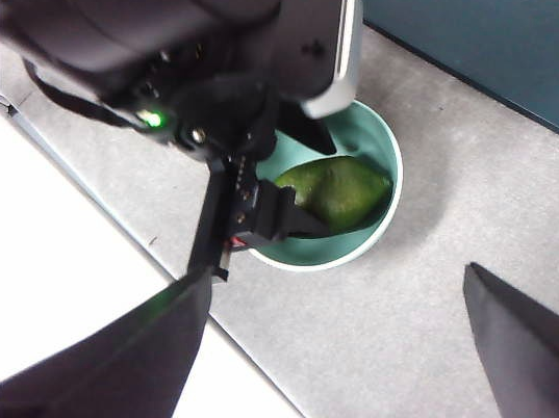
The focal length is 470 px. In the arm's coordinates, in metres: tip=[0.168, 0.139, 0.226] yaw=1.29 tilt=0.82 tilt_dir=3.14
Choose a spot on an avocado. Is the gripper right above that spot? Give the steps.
Avocado: pixel (333, 191)
Where the gripper would land: (425, 336)
Gap right in the picture ≈ -0.046 m
Gap up in the picture ≈ 0.083 m
Picture right, in the arm's axes = (cos(yaw), sin(yaw)) = (cos(1.29), sin(1.29)) = (0.277, 0.961)
Picture up, in the arm's axes = (-sin(yaw), cos(yaw)) = (-0.961, 0.277)
Move = gap right × picture right + gap up × picture up = -0.046 × (0.277, 0.961) + 0.083 × (-0.961, 0.277) = (-0.093, -0.021) m
Goal = tip + move = (0.168, 0.139) + (-0.093, -0.021) = (0.075, 0.118) m
Distance to move = √((-0.093)² + (-0.021)²) = 0.095 m
Lined up (within 0.02 m)? 0.095 ≥ 0.02, so no
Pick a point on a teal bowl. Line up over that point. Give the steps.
Teal bowl: pixel (389, 154)
Where the gripper would land: (425, 336)
Gap right in the picture ≈ -0.010 m
Gap up in the picture ≈ 0.107 m
Picture right, in the arm's axes = (cos(yaw), sin(yaw)) = (cos(1.29), sin(1.29)) = (0.277, 0.961)
Picture up, in the arm's axes = (-sin(yaw), cos(yaw)) = (-0.961, 0.277)
Move = gap right × picture right + gap up × picture up = -0.010 × (0.277, 0.961) + 0.107 × (-0.961, 0.277) = (-0.106, 0.020) m
Goal = tip + move = (0.168, 0.139) + (-0.106, 0.020) = (0.062, 0.159) m
Distance to move = √((-0.106)² + 0.020²) = 0.108 m
Lined up before moving (within 0.02 m)? 0.108 ≥ 0.02, so no
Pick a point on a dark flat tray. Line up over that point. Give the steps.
Dark flat tray: pixel (516, 22)
Where the gripper would land: (425, 336)
Gap right in the picture ≈ 0.085 m
Gap up in the picture ≈ 0.224 m
Picture right, in the arm's axes = (cos(yaw), sin(yaw)) = (cos(1.29), sin(1.29)) = (0.277, 0.961)
Picture up, in the arm's axes = (-sin(yaw), cos(yaw)) = (-0.961, 0.277)
Move = gap right × picture right + gap up × picture up = 0.085 × (0.277, 0.961) + 0.224 × (-0.961, 0.277) = (-0.192, 0.144) m
Goal = tip + move = (0.168, 0.139) + (-0.192, 0.144) = (-0.024, 0.283) m
Distance to move = √((-0.192)² + 0.144²) = 0.240 m
Lined up before moving (within 0.02 m)? 0.240 ≥ 0.02, so no
